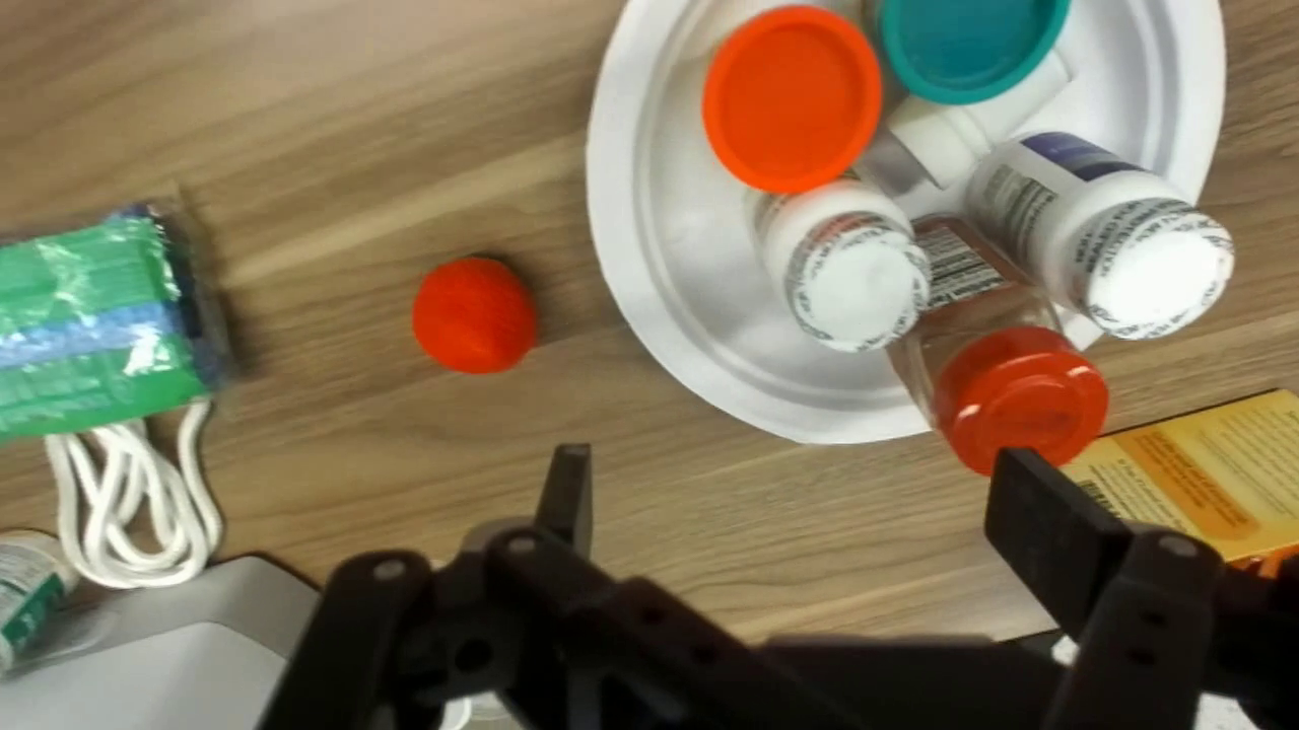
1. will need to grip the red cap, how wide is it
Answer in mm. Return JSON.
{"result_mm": 42}
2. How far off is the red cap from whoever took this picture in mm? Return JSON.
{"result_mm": 203}
